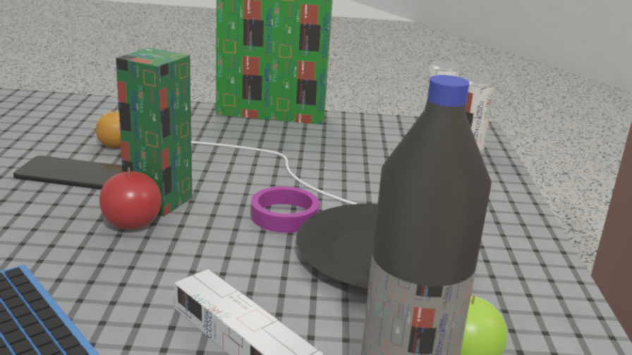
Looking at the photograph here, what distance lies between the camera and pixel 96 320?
28.89 inches

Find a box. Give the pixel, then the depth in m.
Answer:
(156, 121), 0.895 m

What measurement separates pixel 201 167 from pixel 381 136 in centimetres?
35.8

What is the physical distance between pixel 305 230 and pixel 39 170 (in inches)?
16.97

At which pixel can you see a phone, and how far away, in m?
(67, 172), 1.043 m

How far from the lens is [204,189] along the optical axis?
1.035 m

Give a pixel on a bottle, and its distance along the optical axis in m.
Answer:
(427, 231), 0.530 m

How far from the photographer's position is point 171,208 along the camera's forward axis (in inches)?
37.91

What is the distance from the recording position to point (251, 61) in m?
1.284

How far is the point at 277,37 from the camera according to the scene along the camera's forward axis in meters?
1.261

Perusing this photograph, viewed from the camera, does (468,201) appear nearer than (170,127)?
Yes

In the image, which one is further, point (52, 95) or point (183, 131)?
point (52, 95)

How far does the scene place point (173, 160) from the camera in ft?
3.085

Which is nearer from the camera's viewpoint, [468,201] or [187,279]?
[468,201]

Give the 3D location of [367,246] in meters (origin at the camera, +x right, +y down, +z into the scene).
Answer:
(0.067, 0.090, 0.903)

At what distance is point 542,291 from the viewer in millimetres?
836

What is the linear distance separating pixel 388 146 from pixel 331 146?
0.103 meters

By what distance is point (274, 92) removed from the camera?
1305 millimetres

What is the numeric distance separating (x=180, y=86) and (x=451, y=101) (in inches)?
19.38

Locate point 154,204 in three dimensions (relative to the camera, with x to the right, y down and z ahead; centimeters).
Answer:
(-20.8, 3.5, 89.4)
